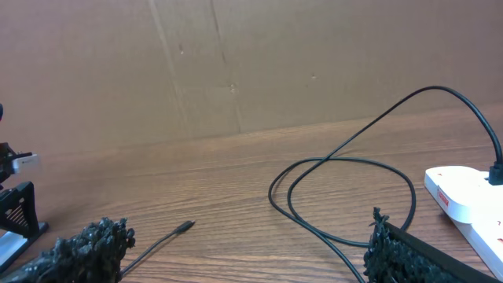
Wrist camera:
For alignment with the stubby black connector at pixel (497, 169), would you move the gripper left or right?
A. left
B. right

B

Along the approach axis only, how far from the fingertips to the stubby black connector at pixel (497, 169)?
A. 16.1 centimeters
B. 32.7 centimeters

A

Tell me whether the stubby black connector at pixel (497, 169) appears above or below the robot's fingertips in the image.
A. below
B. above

B

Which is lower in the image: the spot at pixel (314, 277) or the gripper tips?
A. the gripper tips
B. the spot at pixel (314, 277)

B

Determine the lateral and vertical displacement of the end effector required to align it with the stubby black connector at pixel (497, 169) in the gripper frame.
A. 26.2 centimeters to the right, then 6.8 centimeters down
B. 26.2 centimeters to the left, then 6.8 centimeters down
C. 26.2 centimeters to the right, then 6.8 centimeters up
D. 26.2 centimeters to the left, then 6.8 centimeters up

A

